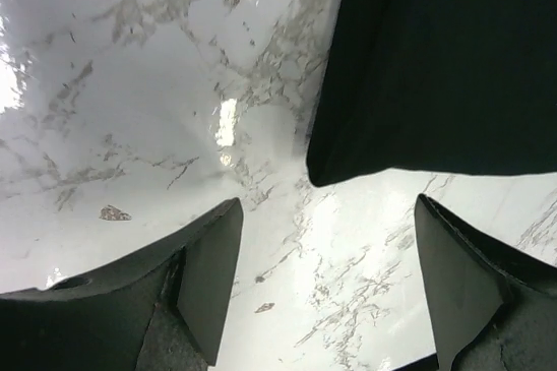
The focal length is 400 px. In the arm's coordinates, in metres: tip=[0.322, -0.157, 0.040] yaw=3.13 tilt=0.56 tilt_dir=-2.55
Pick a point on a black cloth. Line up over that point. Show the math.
Black cloth: pixel (491, 49)
Where the gripper would land: (297, 169)
Offset right in the picture ~ 0.096 m
Offset up in the picture ~ 0.039 m
Picture right, in the arm's axes = (cos(yaw), sin(yaw)) = (cos(3.13), sin(3.13)) = (-1.000, 0.012)
Picture up, in the arm's axes = (-sin(yaw), cos(yaw)) = (-0.012, -1.000)
Move = offset right * picture right + offset up * picture up = 0.096 * (-1.000, 0.012) + 0.039 * (-0.012, -1.000) = (-0.096, -0.038) m
Target = tip + move = (0.322, -0.157) + (-0.096, -0.038) = (0.226, -0.195) m
Length of the move = sqrt((-0.096)**2 + (-0.038)**2) = 0.103 m
Lined up before moving (within 0.02 m)? 0.103 >= 0.02, so no
